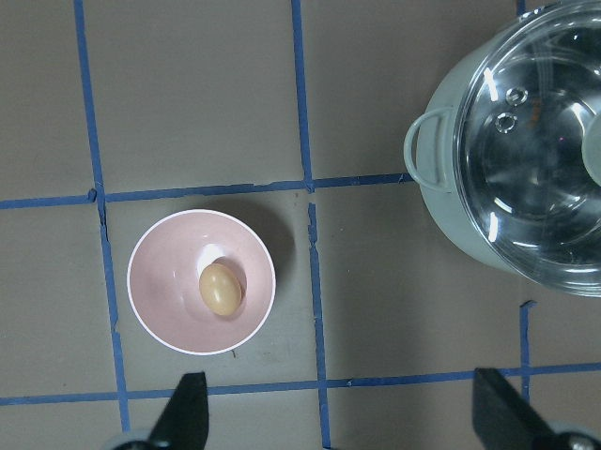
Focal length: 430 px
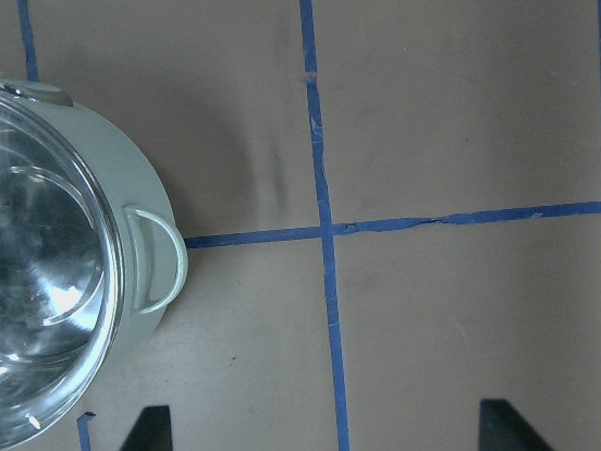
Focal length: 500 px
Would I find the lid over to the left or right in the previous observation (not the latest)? right
